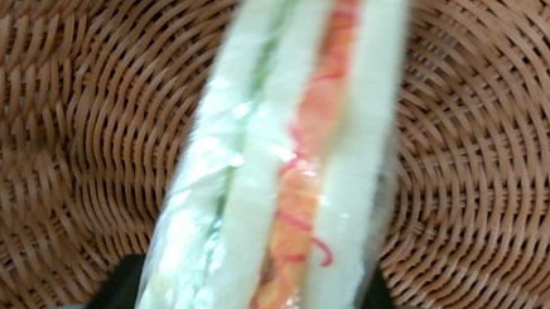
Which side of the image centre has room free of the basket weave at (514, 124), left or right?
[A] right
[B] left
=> [B]
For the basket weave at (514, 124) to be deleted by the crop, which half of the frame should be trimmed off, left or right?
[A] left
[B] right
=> [B]
